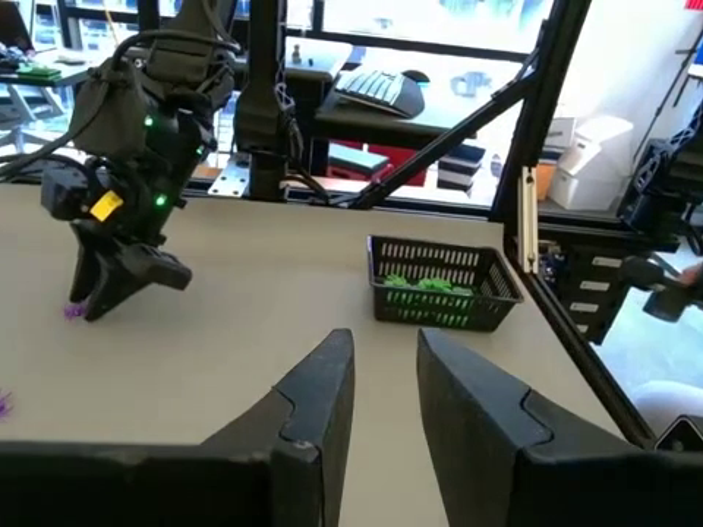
shallower of the spot at (577,429) and the spot at (539,292) = spot at (577,429)
front-most of the spot at (160,123), the spot at (605,173) = spot at (160,123)
camera-nearest of the spot at (41,133) and the spot at (306,174) = spot at (306,174)
d(the spot at (41,133), the spot at (621,352)) (inches) = 132.0
direct distance the spot at (539,292)–the spot at (605,173) (inches) = 111.3
the spot at (160,123) ↔ the spot at (577,429) distance (inches) = 15.2
